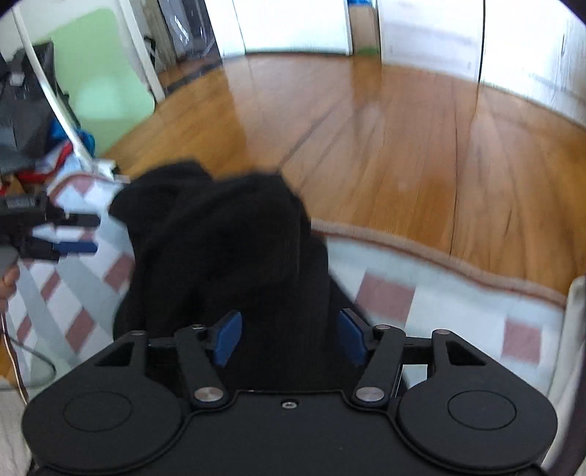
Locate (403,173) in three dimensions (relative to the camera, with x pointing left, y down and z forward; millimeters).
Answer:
(-200, -137, 422)

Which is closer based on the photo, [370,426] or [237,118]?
[370,426]

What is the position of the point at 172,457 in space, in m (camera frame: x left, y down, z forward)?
(0.021, 0.037, 0.038)

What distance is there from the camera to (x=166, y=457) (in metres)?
0.038

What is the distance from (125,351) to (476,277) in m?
0.329

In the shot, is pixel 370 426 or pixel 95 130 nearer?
pixel 370 426

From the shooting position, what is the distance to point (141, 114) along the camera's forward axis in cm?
99.4

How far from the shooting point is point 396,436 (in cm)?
4.4

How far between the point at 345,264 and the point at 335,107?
1.690 ft

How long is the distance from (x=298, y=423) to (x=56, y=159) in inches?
37.29

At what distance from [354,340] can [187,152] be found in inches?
25.55

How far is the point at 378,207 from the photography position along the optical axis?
14.98 inches

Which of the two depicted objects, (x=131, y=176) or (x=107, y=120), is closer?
(x=131, y=176)

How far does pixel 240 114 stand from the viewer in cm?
72.1

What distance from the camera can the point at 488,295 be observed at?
0.245 metres

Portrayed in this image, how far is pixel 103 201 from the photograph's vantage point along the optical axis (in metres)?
0.549

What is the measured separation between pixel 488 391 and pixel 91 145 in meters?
1.104

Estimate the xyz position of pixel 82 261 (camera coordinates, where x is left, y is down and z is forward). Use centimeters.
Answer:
(39.1, 1.3, 43.2)

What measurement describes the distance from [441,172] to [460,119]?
0.300 m

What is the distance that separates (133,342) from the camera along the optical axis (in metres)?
0.079

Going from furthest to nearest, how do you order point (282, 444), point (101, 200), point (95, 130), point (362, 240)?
point (95, 130) → point (101, 200) → point (362, 240) → point (282, 444)

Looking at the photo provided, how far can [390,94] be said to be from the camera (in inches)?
26.52

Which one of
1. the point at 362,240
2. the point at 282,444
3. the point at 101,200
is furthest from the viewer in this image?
the point at 101,200
